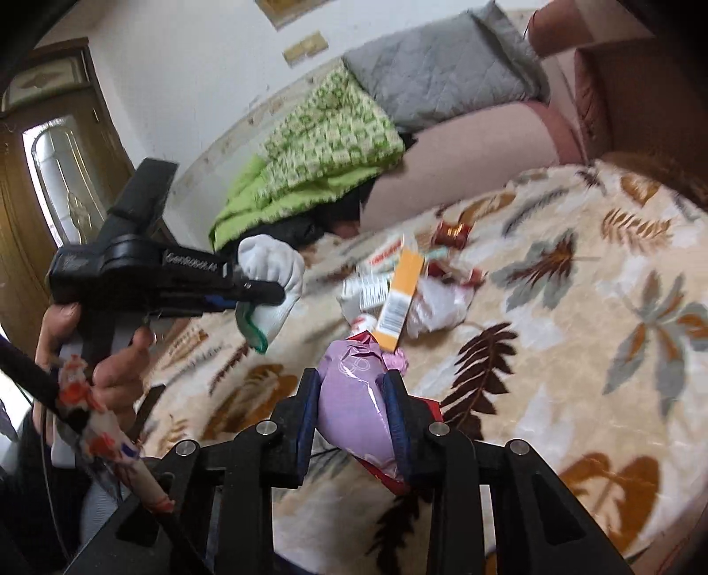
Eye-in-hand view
The surface at <160, 168> lies at roughly 13.7 cm from the camera.
Of the two, the surface at <371, 73> and the surface at <309, 508>, the one nearest the camera is the surface at <309, 508>.
The depth of the surface at <178, 211> exceeds that of the surface at <406, 295> by 92.1 cm.
The camera's distance to the surface at <462, 300> comes out to 26.7 cm.
